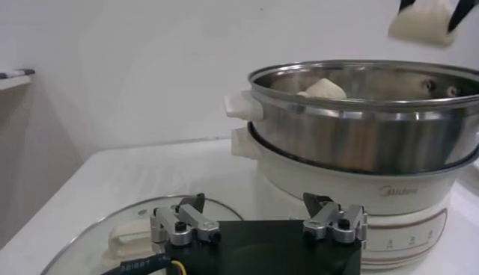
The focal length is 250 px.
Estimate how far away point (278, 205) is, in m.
0.331
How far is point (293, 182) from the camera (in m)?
0.295
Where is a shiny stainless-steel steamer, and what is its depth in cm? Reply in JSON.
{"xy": [400, 130], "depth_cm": 21.6}
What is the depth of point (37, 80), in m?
0.583
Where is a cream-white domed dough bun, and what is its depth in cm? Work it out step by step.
Pixel: (323, 89)
Edge pixels: (309, 87), (343, 89)
Apparent span = √((343 − 309)² + (89 − 87)²) = 34 px
Physical span ≈ 5.5 cm
Depth = focal length × physical span ÷ apparent span = 250 × 5.5 ÷ 34 = 40.4 cm
